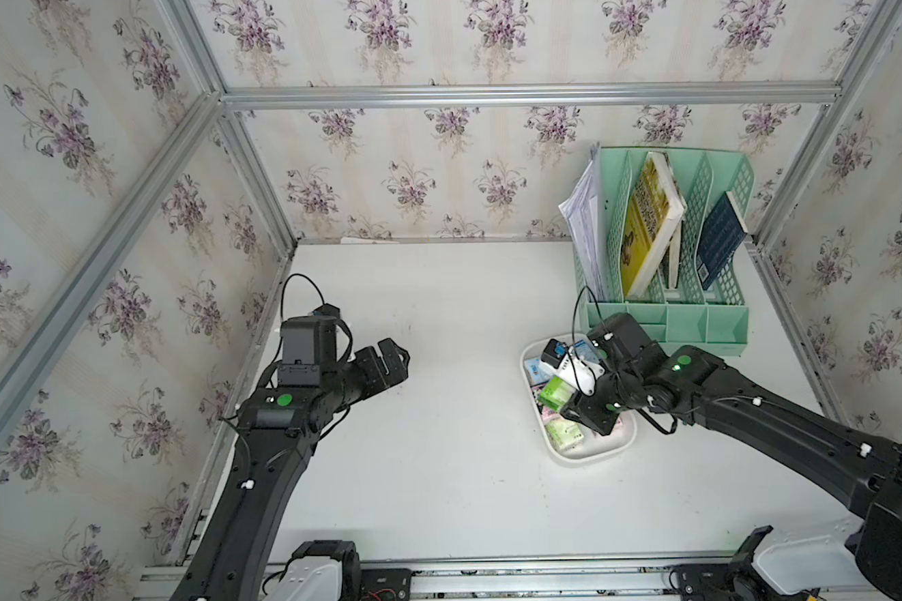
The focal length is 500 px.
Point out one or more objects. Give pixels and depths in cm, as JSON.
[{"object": "yellow book", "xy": [656, 207], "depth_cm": 96.1}, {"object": "white paper stack", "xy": [582, 207], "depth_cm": 87.9}, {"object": "dark blue notebook", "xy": [723, 232], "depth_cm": 106.1}, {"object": "mint green desk organizer", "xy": [679, 300], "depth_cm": 112.2}]
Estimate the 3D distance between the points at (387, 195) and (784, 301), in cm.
97.0
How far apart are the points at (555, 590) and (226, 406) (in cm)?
71.7
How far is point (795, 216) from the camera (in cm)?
116.0
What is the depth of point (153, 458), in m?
0.811
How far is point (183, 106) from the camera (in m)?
0.881
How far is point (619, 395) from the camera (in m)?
0.672
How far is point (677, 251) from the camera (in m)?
1.033
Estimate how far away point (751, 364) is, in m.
1.015
